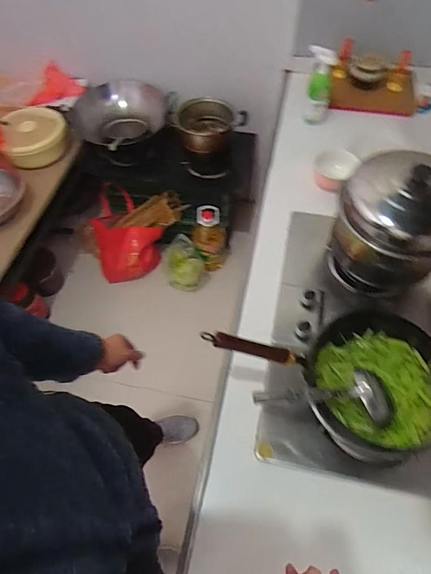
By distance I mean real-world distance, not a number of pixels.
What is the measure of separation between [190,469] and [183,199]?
1122 mm

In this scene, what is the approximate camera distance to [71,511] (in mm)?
311

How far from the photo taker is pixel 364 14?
1.313 m

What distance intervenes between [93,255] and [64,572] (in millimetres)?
1738

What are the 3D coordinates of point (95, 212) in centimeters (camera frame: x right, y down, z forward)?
(-58.5, -36.3, 183.3)

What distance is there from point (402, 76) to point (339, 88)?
0.716ft

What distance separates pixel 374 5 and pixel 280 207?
0.816 m

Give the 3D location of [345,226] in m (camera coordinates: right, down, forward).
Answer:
(0.292, -0.135, 0.846)

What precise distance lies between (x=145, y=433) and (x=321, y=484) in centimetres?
47.6

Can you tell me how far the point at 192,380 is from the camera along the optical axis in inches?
61.86

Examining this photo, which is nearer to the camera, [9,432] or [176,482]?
[9,432]

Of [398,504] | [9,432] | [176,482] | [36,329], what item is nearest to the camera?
[9,432]

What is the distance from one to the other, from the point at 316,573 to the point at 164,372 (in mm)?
1206

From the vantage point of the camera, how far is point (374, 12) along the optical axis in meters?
1.291

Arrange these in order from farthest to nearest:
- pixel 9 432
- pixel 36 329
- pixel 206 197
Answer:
pixel 206 197, pixel 36 329, pixel 9 432

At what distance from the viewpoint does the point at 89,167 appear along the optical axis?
167.5cm

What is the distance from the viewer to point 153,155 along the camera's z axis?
160.6cm

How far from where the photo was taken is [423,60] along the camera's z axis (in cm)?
132.1

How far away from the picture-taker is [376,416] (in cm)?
69.2

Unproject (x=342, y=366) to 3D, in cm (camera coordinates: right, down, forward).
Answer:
(26.3, 16.4, 78.1)

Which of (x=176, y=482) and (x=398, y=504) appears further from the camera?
(x=176, y=482)

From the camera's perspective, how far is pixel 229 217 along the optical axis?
1771 mm

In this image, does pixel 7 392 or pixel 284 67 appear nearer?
pixel 7 392
